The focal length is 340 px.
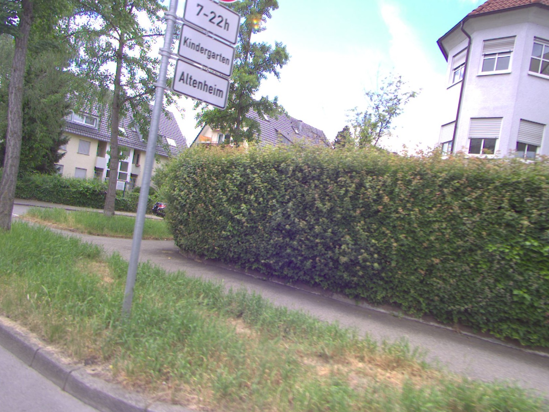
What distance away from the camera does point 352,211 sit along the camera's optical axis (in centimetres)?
568

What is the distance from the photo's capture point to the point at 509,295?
4389 millimetres

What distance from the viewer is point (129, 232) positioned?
11.5 meters

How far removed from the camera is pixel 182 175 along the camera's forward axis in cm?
841

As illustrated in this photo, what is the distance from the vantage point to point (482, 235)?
182 inches

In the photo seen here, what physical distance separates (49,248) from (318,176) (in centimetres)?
445

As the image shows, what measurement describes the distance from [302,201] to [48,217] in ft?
31.5

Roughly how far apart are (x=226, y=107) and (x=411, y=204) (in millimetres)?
3166

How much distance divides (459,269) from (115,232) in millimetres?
10124

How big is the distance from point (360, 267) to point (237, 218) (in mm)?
2620

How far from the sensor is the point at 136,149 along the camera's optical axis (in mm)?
40620

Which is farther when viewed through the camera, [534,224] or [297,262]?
[297,262]

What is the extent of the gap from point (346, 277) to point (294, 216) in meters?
1.37

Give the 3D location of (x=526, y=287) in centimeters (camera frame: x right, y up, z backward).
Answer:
(333, -103, -426)

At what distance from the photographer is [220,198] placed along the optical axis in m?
7.29

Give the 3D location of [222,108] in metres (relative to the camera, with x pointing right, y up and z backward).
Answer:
(-0.55, 0.99, -3.66)

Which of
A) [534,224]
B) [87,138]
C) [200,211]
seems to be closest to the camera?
[534,224]

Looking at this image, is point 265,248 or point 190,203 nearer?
point 265,248

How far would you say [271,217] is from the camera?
21.5 feet

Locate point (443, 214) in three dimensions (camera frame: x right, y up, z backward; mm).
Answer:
(2513, -114, -4892)

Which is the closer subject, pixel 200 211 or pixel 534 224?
pixel 534 224

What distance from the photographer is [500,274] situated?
4450 millimetres

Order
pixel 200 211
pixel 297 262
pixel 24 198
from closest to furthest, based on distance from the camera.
1. pixel 297 262
2. pixel 200 211
3. pixel 24 198
